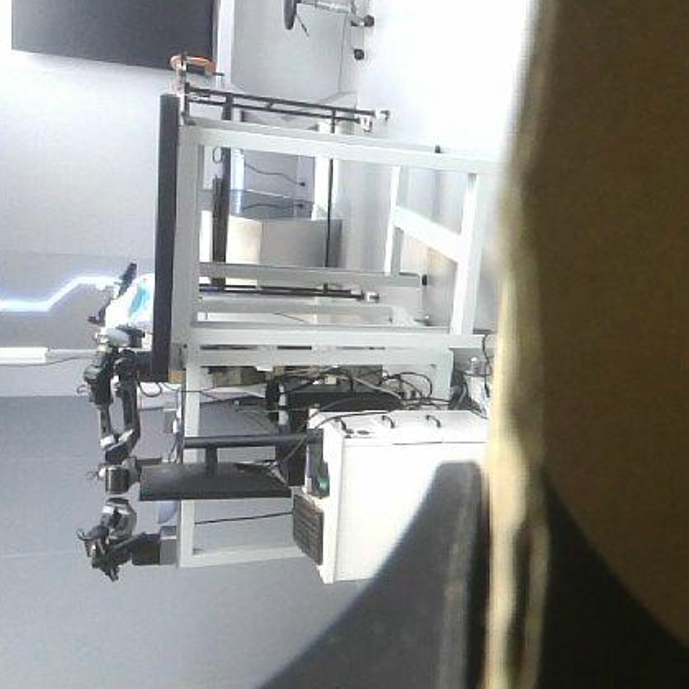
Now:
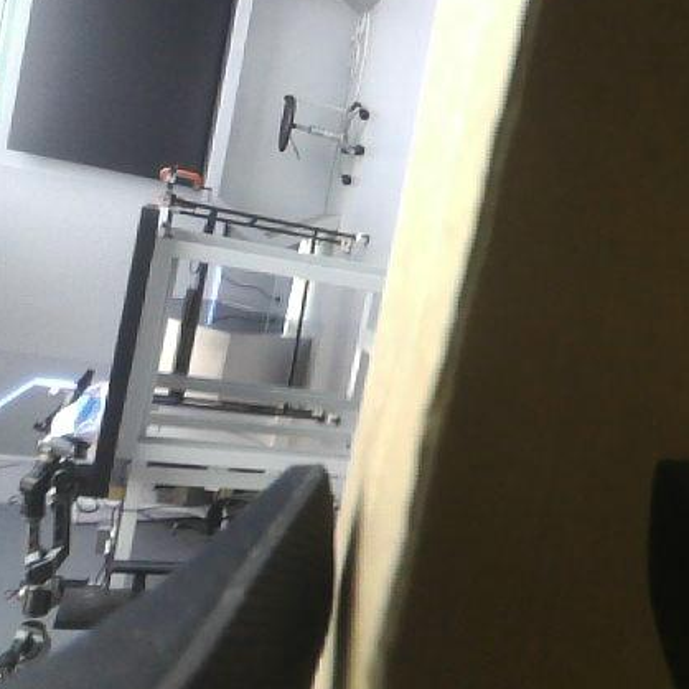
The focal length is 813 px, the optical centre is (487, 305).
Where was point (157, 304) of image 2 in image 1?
[189, 194]
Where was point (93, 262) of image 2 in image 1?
[116, 159]
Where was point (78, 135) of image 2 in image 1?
[82, 28]
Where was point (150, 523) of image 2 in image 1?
[213, 403]
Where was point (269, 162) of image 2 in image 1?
[277, 41]
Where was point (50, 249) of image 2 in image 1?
[72, 149]
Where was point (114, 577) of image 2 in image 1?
[187, 453]
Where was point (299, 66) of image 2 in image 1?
out of view
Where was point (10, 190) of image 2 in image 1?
[24, 91]
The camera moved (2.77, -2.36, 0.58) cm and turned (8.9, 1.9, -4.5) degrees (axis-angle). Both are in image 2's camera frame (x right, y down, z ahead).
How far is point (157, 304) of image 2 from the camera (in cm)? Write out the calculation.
In image 1: (189, 194)
Lens distortion: small
With the camera's turn undone = (189, 194) rotated by (-8.9, -1.9, 4.5) degrees = (166, 296)
Shift in x = 166 − 157 = 9 px, too small to triangulate
Depth by eye ≈ 257.5 cm
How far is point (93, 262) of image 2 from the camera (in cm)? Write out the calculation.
In image 1: (116, 159)
Lens distortion: small
With the camera's turn undone = (116, 159) rotated by (-8.9, -1.9, 4.5) degrees = (98, 256)
Shift in y = 256 − 262 = -6 px, too small to triangulate
Depth by eye ≈ 444.4 cm
